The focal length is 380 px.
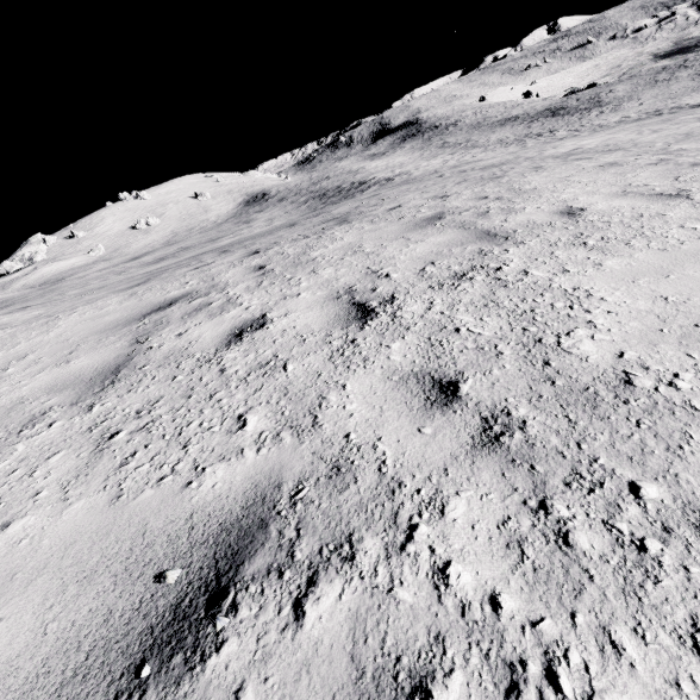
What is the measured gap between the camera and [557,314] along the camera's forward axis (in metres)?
2.50

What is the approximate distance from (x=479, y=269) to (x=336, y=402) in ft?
7.11

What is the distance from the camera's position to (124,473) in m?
2.00

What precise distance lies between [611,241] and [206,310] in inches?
162

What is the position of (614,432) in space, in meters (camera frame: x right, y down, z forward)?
(1.07, 0.33, 1.57)

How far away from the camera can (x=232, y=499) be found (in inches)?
66.4

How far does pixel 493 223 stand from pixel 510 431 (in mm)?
4048

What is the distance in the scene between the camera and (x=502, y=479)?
1489 mm

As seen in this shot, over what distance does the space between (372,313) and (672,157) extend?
7516 millimetres

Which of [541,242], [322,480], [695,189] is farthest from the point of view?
[695,189]

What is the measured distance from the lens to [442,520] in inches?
54.7

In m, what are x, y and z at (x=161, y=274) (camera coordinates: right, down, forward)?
(-3.75, -1.51, 7.48)

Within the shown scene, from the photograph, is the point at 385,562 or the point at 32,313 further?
the point at 32,313

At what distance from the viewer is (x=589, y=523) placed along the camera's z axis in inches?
50.2

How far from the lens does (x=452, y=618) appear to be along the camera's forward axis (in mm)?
1119

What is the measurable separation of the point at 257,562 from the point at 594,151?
14.1 meters

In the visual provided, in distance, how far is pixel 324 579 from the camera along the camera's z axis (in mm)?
1293

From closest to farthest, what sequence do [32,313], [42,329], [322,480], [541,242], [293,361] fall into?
1. [322,480]
2. [293,361]
3. [541,242]
4. [42,329]
5. [32,313]

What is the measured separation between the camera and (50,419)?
8.88 feet

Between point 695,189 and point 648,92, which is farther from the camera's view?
point 648,92

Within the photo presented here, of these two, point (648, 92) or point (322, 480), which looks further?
point (648, 92)

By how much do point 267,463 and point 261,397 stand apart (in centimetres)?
62

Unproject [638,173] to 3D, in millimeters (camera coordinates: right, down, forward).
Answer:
(4586, -2818, 6025)
